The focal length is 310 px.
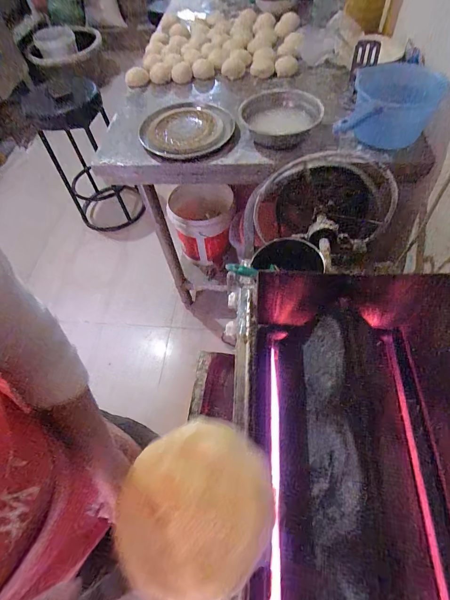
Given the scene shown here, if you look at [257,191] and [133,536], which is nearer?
[133,536]

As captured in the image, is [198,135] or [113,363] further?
[113,363]

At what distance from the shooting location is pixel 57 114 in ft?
4.17

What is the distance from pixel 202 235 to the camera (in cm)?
114.6

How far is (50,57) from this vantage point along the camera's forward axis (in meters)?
1.82

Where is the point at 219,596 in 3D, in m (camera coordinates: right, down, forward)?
(-0.004, 0.241, 0.252)

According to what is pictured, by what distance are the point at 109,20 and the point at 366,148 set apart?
2.34m

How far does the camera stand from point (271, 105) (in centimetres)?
79.3

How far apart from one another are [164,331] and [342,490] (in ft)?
3.69

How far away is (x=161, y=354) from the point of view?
136.8cm

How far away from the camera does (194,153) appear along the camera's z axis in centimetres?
70.9

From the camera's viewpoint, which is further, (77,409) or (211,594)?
(77,409)

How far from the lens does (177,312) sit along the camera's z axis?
143.4 cm

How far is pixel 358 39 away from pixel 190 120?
1.562 feet

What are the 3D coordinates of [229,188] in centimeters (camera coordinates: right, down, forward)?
(1.5, -41.4, 115.7)

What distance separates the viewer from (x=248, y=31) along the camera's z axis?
982mm

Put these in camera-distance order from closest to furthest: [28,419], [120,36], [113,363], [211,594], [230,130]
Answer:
[211,594] → [28,419] → [230,130] → [113,363] → [120,36]

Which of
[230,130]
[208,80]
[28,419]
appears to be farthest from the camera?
[208,80]

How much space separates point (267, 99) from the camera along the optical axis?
785 millimetres

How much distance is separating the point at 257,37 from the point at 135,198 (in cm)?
88.1

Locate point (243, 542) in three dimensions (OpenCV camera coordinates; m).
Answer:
(0.015, 0.198, 0.254)

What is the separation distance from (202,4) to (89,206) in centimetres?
101.0

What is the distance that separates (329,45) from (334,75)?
0.09 metres
